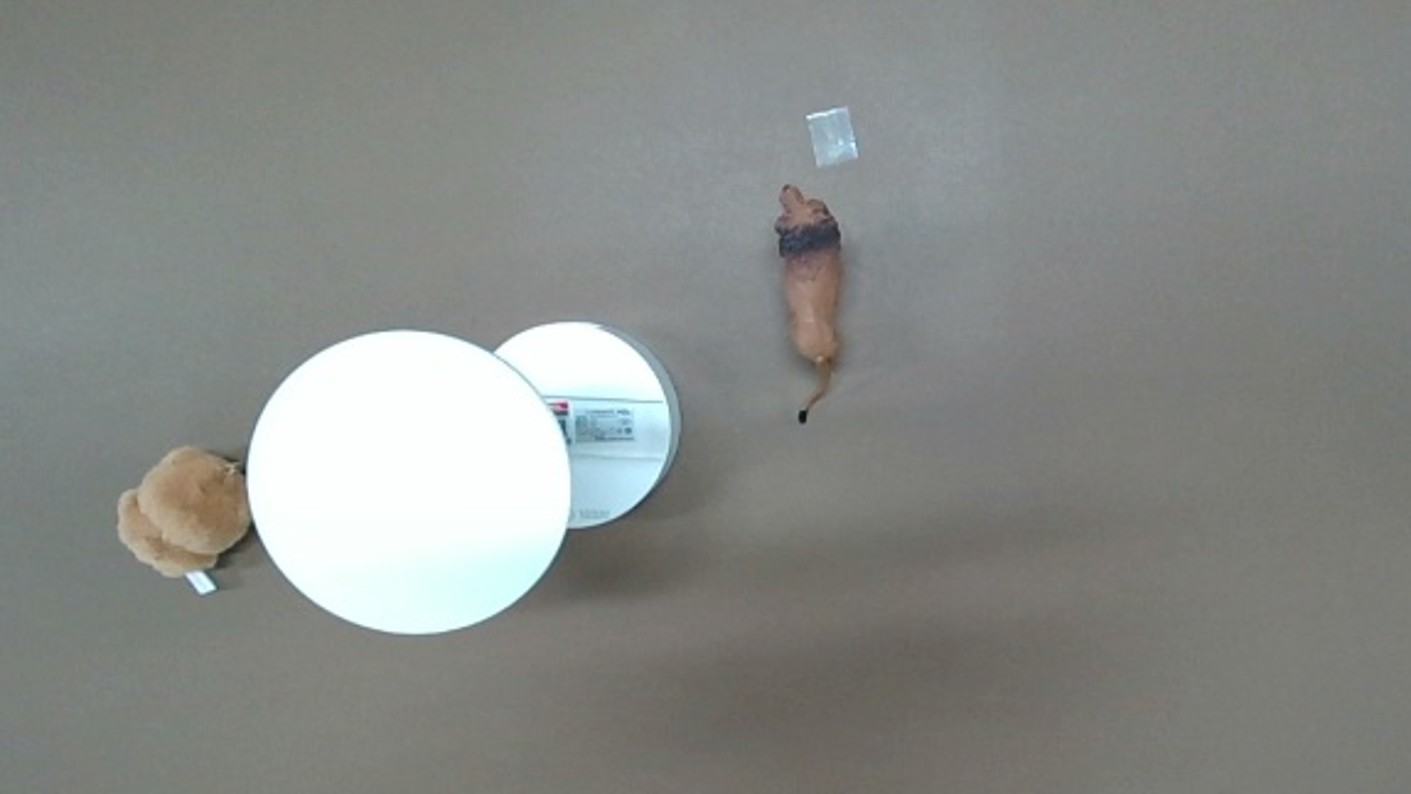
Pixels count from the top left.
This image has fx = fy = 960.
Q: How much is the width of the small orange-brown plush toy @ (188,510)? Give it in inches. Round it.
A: 3in
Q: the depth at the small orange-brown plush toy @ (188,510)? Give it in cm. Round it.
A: 54cm
